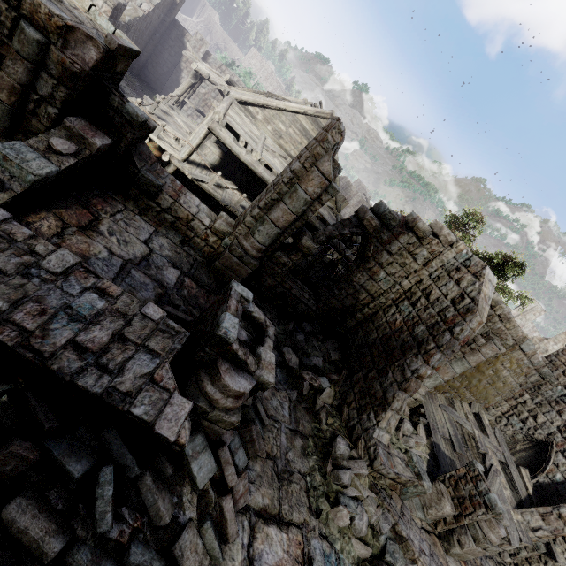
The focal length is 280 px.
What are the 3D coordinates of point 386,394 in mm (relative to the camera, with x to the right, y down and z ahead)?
(2913, 3136, 7934)

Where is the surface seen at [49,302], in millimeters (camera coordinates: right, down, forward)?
(-2806, 240, 3408)

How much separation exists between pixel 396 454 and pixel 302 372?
3369 millimetres

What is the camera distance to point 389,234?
891 cm

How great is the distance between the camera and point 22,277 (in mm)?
3406

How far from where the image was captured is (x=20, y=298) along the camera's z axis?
327 cm

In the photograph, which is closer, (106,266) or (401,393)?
(106,266)

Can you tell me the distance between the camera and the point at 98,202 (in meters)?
6.94

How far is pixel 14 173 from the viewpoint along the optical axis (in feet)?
16.6

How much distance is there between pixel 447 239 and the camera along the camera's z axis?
9031mm

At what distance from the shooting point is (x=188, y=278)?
768cm

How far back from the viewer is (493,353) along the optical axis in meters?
11.3

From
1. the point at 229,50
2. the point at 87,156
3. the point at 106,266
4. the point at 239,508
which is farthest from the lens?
the point at 229,50

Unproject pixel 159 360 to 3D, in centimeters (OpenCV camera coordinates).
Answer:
(-162, 102, 372)

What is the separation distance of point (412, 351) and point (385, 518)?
408cm

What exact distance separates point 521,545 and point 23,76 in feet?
67.3

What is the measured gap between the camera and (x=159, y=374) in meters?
3.62

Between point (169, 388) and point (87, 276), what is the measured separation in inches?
74.3

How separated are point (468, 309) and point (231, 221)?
24.2ft

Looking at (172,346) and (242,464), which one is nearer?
(172,346)

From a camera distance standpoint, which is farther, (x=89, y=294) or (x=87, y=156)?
(x=87, y=156)

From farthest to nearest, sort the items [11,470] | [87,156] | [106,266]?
[87,156] > [106,266] > [11,470]

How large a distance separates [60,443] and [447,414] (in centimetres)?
1441
